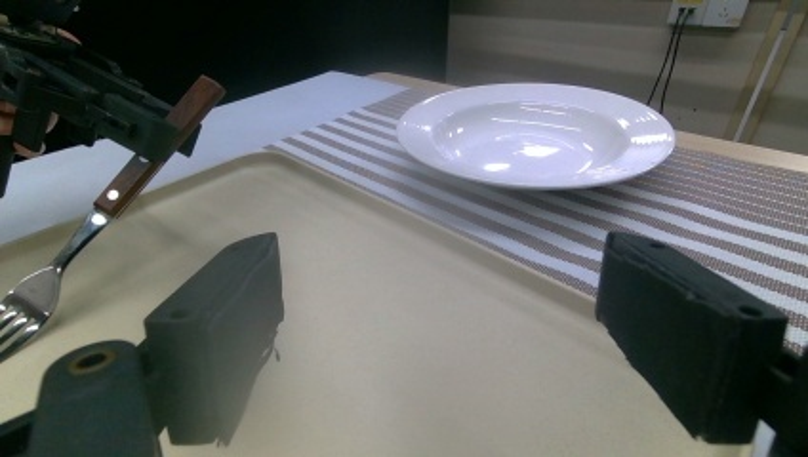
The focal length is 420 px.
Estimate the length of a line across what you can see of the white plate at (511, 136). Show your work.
Physical size ≈ 20.0 cm
Opposite edges: (399, 137), (673, 137)
Apparent size = 673 - 399 = 274 px
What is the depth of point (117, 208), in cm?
22.8
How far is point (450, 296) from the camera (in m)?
0.224
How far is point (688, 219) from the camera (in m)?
0.270
